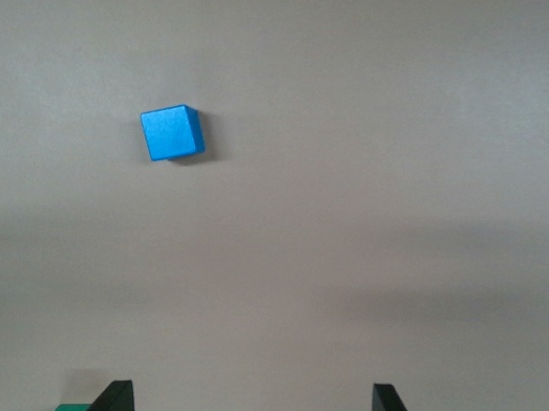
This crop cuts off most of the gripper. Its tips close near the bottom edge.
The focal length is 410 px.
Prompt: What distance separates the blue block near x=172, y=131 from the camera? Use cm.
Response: 41.3 centimeters

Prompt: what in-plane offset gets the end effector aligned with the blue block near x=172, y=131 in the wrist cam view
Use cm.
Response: 10.0 centimeters left; 14.7 centimeters up

